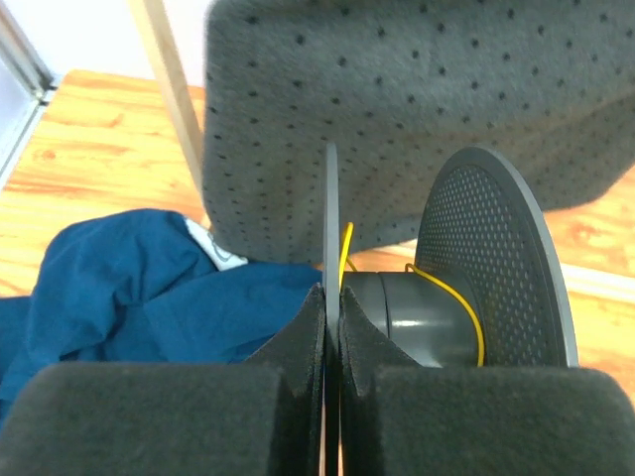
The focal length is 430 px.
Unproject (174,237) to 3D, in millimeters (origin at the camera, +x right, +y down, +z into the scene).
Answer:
(-155, 0, 472)

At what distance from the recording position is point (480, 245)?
0.168 m

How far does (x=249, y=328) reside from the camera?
1.398 feet

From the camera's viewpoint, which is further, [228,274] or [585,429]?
[228,274]

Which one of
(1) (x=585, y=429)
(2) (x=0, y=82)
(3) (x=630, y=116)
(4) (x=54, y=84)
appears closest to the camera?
(1) (x=585, y=429)

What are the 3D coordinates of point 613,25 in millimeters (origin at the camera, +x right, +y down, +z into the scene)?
(165, -119, 230)

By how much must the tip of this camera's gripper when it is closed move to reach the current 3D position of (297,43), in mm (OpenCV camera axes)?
(-14, -101, 30)

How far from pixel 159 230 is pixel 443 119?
1.150 ft

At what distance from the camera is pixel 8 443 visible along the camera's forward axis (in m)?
0.031

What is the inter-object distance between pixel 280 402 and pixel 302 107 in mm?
195

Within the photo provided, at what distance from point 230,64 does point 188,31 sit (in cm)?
41.6

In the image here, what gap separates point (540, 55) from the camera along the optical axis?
229mm

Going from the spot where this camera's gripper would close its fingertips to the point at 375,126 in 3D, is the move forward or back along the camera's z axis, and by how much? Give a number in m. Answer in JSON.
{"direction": "forward", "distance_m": 0.084}

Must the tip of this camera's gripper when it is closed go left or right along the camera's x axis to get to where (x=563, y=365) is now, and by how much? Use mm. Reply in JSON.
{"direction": "right", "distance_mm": 60}

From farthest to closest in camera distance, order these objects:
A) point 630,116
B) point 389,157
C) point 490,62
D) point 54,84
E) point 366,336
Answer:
1. point 54,84
2. point 630,116
3. point 389,157
4. point 490,62
5. point 366,336

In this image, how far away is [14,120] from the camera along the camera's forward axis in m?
0.612

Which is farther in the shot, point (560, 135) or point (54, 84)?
point (54, 84)

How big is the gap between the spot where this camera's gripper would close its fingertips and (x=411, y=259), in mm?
386

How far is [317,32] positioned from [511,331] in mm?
140

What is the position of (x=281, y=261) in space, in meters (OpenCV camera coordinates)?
(-0.037, 0.024, 0.450)

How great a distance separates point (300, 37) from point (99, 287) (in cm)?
36.4

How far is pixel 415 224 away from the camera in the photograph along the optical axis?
47.4 centimetres

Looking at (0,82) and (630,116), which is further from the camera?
(0,82)

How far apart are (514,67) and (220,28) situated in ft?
0.519

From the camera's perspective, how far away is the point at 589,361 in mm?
474

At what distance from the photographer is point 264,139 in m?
0.241

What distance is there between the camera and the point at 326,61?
19.0 cm
